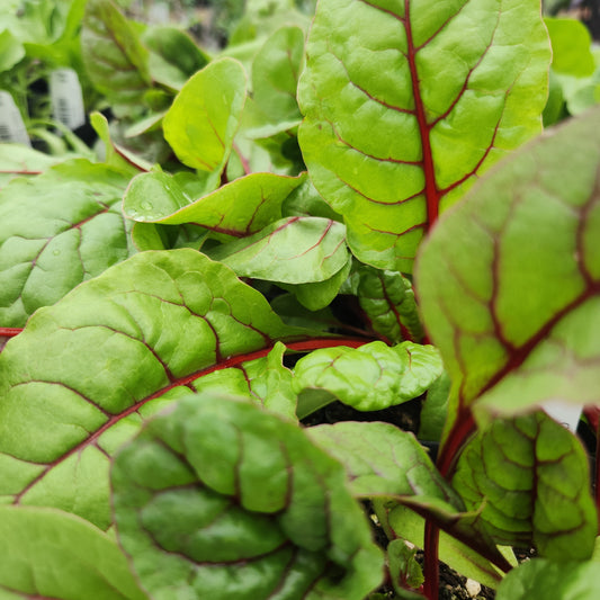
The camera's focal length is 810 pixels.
[request] how far the broad green leaf seen at (213, 206) from the surface at (556, 475)
[reply] 16.7 centimeters
[request] Checking: how far is the surface at (544, 342) from my camera right now?
[reply] 24.0 centimeters
[request] Which object, the broad green leaf seen at (213, 206) or the surface at (556, 475), has more distance to the camera?
[reply] the broad green leaf seen at (213, 206)
[request] Measured from the camera, is the surface at (526, 468) farther than the surface at (321, 118)? (yes/no)
[reply] no
[request] Compute the norm of the vector from the surface at (526, 468) to the surface at (321, 118).
[reply] 14.9 centimeters
